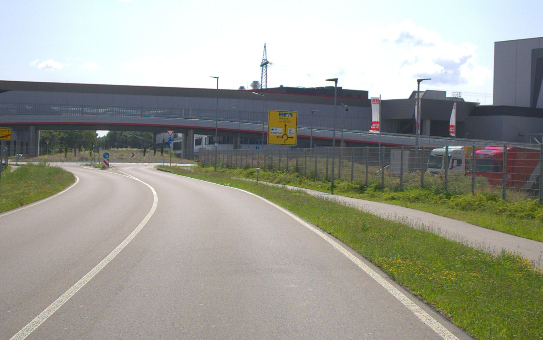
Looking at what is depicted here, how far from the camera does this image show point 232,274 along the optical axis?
13.4 meters

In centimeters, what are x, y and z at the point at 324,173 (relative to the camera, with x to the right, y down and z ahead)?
(280, 17, 5544)

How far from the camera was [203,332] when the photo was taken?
9.00m

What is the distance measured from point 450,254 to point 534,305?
15.8 ft

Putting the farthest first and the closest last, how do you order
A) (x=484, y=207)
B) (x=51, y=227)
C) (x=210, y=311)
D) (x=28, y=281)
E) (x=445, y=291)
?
(x=484, y=207)
(x=51, y=227)
(x=28, y=281)
(x=445, y=291)
(x=210, y=311)

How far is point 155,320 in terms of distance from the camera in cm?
972

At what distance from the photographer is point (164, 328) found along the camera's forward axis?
922 centimetres

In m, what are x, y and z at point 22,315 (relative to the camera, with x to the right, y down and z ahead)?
(-2.35, 1.37, 9.88)

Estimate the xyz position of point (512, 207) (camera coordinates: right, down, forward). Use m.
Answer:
(6.56, 1.01, 28.53)

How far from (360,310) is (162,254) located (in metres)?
5.92

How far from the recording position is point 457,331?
9.20 m

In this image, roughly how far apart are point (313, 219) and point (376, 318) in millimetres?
14482

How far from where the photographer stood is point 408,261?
47.2ft

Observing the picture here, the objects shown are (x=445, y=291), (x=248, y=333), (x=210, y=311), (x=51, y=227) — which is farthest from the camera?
(x=51, y=227)

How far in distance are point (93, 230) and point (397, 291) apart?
10.4 meters

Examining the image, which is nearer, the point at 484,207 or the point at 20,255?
the point at 20,255

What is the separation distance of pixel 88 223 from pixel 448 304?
43.6ft

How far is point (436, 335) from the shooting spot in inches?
352

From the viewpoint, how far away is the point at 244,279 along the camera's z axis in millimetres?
12693

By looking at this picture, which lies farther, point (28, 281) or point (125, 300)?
point (28, 281)

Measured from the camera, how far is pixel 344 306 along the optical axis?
417 inches

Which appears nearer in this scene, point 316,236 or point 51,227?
point 316,236

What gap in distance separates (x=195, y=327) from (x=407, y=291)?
134 inches
